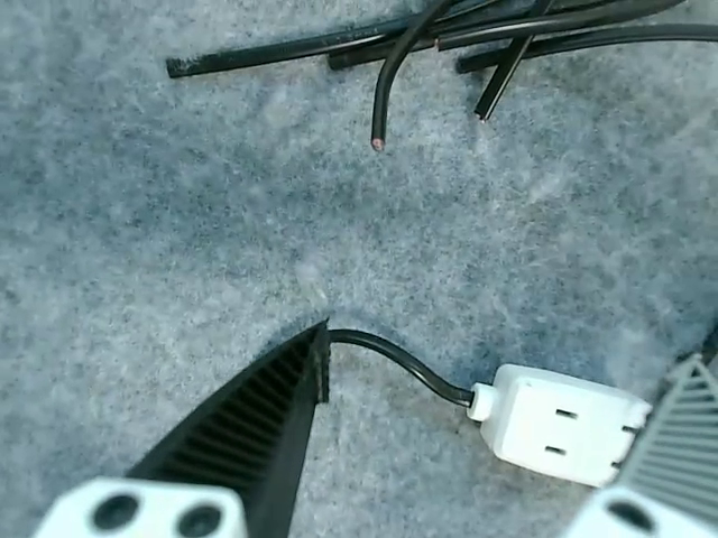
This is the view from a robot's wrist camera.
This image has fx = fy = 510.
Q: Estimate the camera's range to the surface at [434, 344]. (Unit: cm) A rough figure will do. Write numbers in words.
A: nineteen centimetres
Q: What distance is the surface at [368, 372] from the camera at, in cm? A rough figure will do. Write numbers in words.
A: nineteen centimetres
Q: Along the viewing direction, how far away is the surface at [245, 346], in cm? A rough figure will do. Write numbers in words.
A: twenty-one centimetres
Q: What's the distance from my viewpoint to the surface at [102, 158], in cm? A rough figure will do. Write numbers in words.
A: twenty-three centimetres
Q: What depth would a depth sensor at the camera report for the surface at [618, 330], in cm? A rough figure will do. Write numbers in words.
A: seventeen centimetres
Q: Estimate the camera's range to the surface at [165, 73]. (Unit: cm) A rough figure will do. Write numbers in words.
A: twenty-three centimetres
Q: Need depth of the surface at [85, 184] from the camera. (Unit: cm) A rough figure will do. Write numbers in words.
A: twenty-three centimetres
